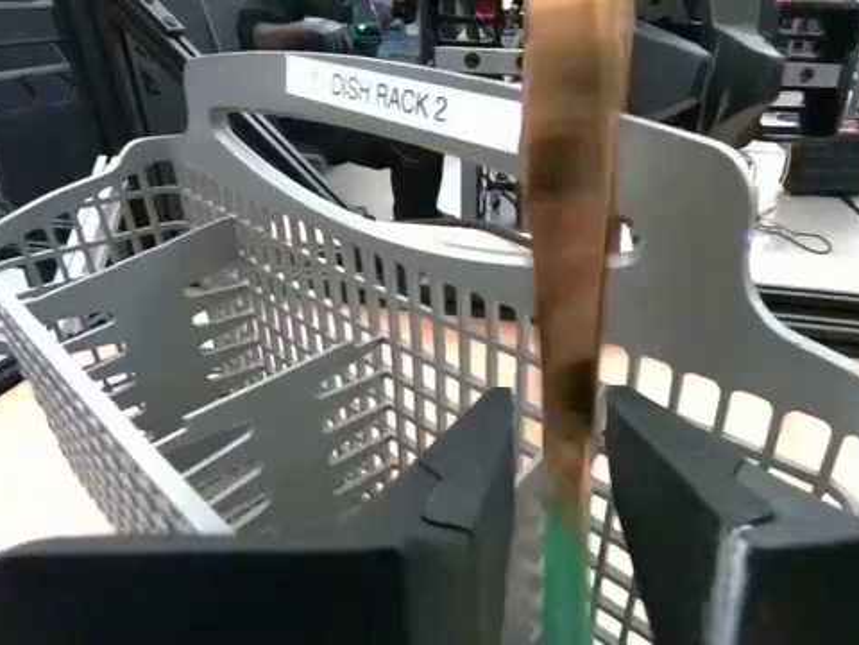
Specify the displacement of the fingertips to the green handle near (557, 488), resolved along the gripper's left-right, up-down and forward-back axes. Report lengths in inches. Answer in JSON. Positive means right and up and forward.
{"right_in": 0.0, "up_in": -0.4, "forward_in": -0.3}
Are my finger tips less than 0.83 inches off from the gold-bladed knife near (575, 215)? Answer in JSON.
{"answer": false}
